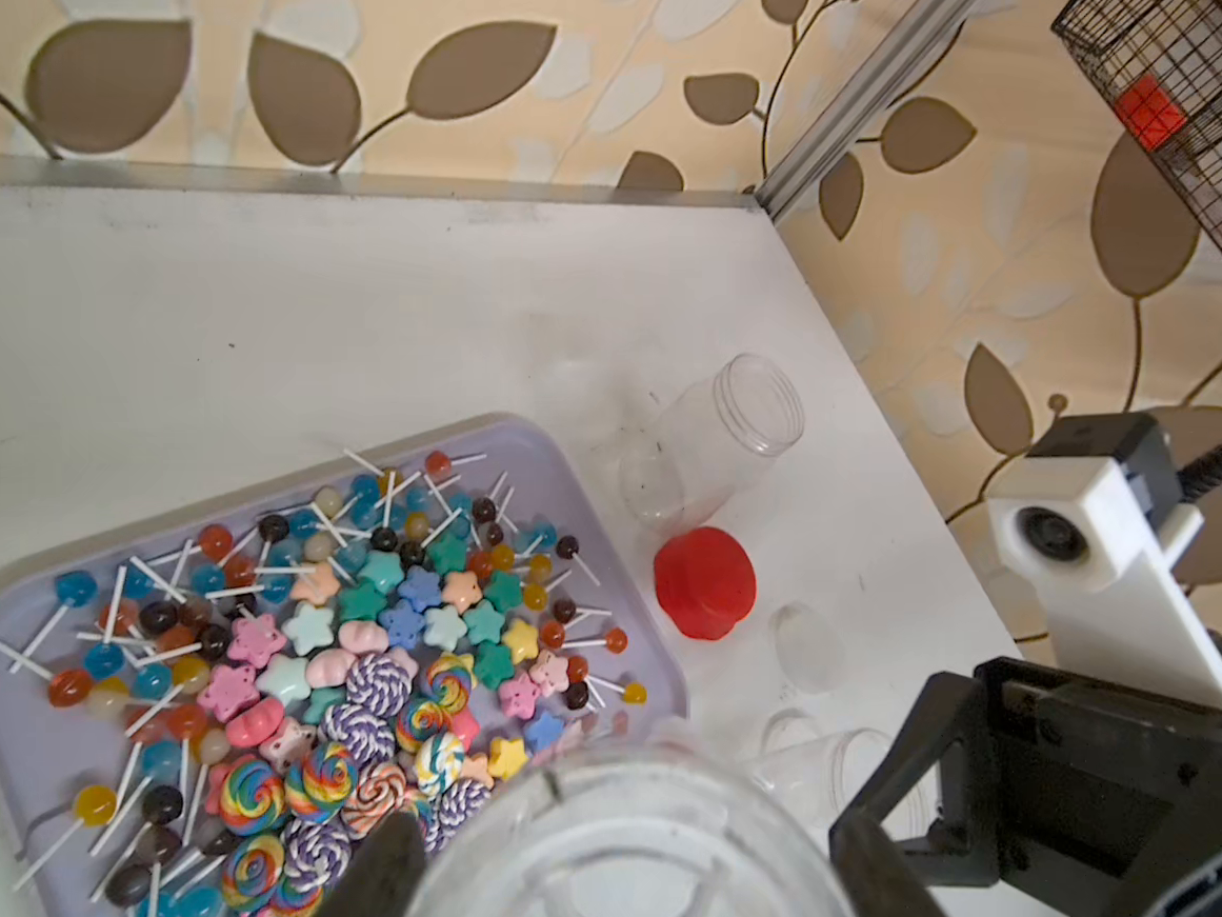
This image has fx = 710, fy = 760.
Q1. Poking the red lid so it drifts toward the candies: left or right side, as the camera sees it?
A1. Right

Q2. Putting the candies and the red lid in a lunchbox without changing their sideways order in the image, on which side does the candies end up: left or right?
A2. Left

